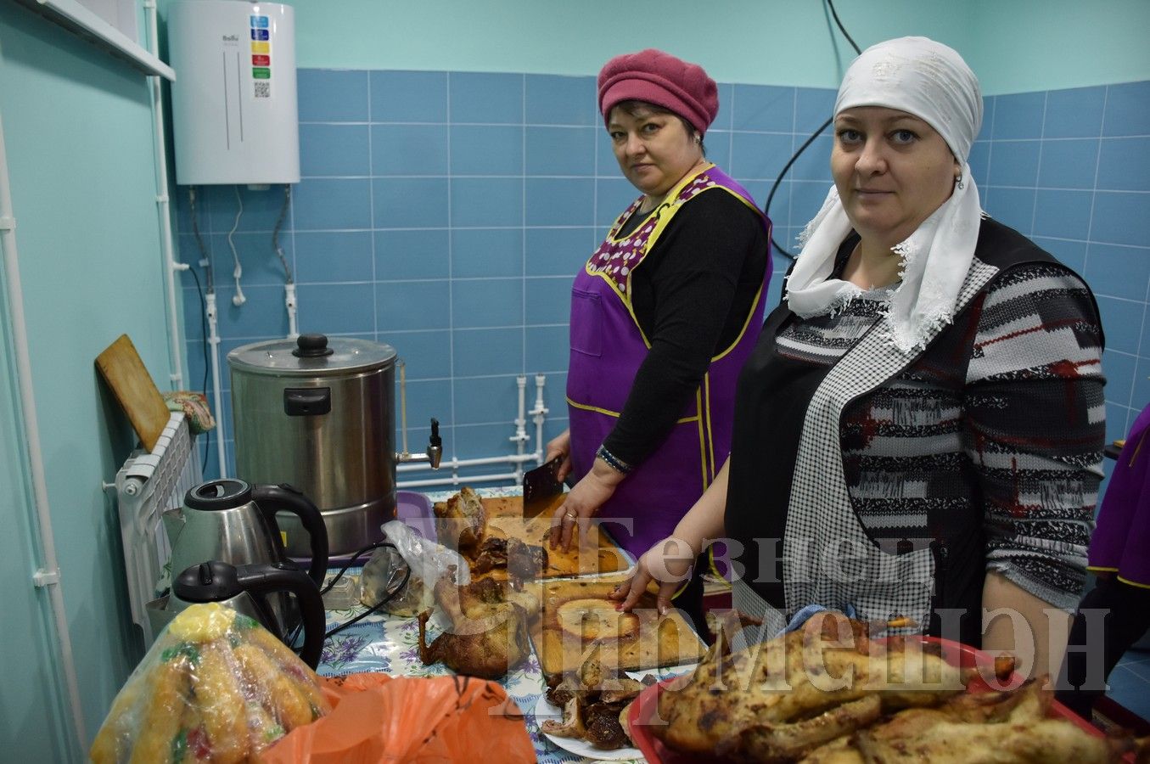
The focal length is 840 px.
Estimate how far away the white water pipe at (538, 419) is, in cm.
321.7
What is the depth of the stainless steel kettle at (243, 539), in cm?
105.2
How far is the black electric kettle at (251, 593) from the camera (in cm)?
87.3
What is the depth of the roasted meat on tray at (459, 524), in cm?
155.6
